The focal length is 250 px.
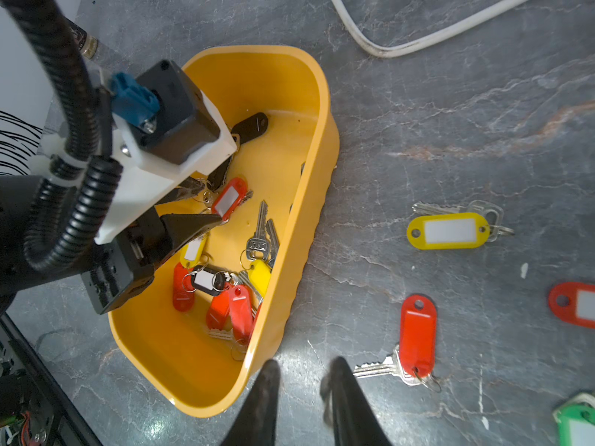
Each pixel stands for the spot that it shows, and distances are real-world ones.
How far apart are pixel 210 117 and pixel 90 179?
5.8 centimetres

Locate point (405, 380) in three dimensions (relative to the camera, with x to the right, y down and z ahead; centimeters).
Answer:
(7.4, 10.0, 16.9)

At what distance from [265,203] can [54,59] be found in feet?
0.572

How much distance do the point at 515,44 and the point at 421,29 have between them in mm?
66

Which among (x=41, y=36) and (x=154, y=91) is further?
(x=154, y=91)

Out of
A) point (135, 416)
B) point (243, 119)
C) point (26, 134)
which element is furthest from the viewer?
point (26, 134)

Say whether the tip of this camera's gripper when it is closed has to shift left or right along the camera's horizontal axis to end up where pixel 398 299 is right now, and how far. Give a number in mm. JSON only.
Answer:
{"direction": "right", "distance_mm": 69}

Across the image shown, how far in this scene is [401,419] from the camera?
0.167 m

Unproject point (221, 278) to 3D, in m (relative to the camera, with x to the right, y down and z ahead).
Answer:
(-0.072, 0.049, 0.242)

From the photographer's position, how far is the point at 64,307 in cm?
38.4

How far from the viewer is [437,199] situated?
174 mm

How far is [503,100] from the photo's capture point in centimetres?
16.3

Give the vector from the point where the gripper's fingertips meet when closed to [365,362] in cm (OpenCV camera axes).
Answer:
(4.6, 4.6, 8.7)

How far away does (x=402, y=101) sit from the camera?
0.636 ft

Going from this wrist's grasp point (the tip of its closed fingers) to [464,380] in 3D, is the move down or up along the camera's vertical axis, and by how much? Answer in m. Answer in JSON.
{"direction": "down", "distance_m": 0.043}

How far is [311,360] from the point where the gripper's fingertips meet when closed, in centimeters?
11.8

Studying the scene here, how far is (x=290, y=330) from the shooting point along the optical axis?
0.212 meters

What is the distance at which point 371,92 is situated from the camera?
0.207 metres

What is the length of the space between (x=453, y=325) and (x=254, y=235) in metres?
0.171

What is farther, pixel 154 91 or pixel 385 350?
pixel 385 350

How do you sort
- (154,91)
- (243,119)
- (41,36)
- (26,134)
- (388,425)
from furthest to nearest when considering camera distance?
(26,134) → (243,119) → (388,425) → (154,91) → (41,36)

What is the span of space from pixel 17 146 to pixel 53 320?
0.380m

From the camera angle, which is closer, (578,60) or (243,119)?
(578,60)

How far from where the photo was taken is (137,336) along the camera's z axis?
0.218m

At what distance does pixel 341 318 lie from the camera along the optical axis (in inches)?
7.65

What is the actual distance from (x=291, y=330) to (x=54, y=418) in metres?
0.375

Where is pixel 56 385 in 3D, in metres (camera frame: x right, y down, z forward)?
(-0.339, 0.213, 0.363)
